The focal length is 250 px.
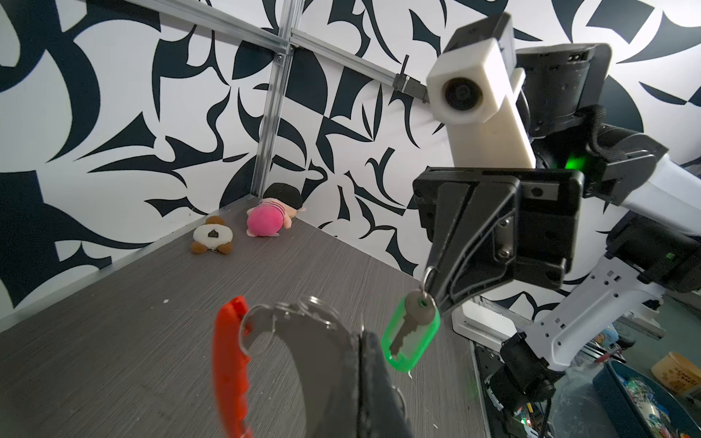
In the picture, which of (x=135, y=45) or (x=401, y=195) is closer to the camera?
(x=135, y=45)

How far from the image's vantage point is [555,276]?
0.497 feet

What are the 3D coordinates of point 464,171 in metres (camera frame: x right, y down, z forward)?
(0.075, -0.025, 0.173)

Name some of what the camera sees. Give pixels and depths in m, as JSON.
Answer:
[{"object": "keys", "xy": [412, 333], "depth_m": 0.127}, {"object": "brown-and-white plush", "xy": [212, 234], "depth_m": 0.543}]

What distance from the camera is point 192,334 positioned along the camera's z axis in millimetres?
397

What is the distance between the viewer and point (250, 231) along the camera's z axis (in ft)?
2.101

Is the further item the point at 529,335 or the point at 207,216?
the point at 207,216

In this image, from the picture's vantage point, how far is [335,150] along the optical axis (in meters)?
0.744

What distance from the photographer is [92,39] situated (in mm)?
322

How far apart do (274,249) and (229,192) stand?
240mm

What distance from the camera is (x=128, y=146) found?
41.6 cm

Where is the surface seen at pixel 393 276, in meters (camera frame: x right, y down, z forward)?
(0.098, 0.182, 0.712)

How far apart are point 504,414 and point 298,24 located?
95.4 cm

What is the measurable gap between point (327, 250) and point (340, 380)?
0.640 m

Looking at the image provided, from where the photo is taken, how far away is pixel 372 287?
0.645 metres

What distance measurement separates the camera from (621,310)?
0.371m

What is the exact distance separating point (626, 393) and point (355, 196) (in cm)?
78.6

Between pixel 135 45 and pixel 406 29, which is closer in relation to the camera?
pixel 135 45
